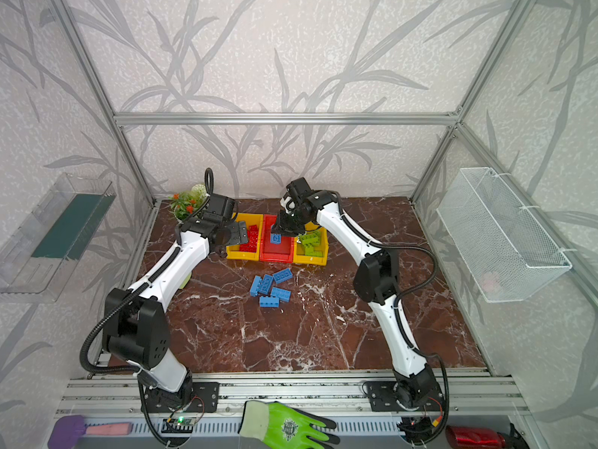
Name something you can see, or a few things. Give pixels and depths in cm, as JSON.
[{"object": "blue lego brick", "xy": [257, 279], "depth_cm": 95.2}, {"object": "blue lego brick", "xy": [269, 301], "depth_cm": 90.6}, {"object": "green lego brick", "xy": [311, 251], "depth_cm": 102.8}, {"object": "blue lego brick tilted", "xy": [264, 286], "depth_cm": 94.4}, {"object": "blue lego brick", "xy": [284, 295], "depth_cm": 93.2}, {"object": "blue lego brick", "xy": [281, 276], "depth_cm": 96.6}]
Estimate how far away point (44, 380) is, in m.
0.70
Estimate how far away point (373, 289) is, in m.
0.62
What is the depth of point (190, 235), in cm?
58.8
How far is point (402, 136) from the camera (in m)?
1.04
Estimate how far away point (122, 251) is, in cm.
105.8
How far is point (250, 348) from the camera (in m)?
0.84
